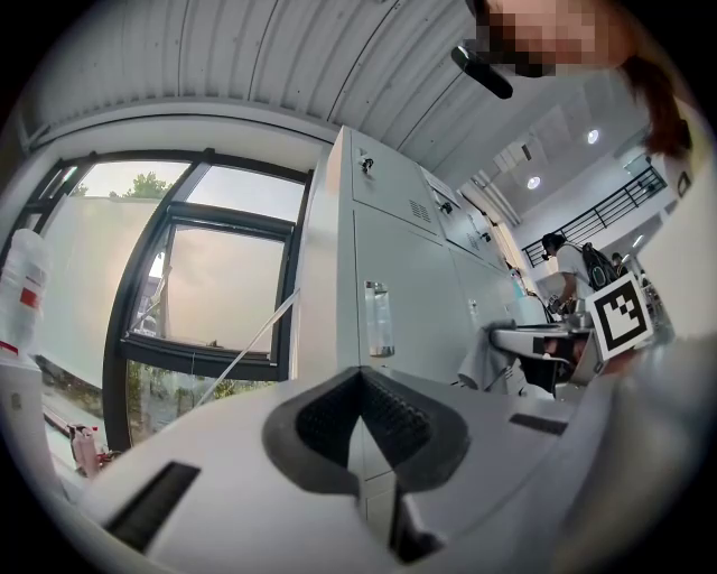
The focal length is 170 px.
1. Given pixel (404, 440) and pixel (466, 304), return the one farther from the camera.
That's pixel (466, 304).
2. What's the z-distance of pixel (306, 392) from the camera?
Estimated at 7.2 centimetres.
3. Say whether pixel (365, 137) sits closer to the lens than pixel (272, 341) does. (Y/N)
Y
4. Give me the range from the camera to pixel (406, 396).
Estimated at 6.9 centimetres.
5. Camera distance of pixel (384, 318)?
Estimated at 24.2 centimetres.
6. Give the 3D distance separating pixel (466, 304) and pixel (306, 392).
About 41.0 centimetres.
